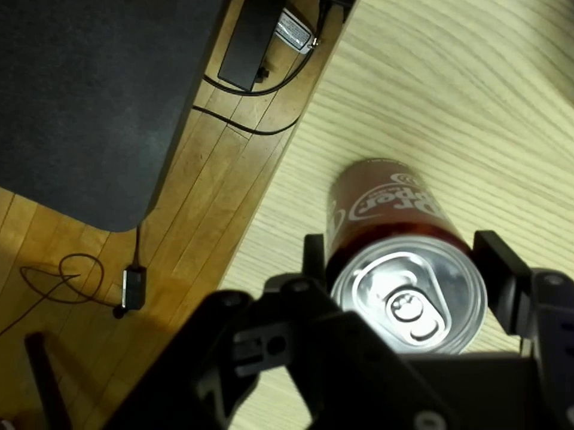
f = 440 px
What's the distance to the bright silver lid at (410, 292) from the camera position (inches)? about 5.7 in
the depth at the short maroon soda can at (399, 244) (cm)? about 14.2 cm
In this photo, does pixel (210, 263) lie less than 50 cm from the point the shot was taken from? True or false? false
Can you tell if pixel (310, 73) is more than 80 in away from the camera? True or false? false
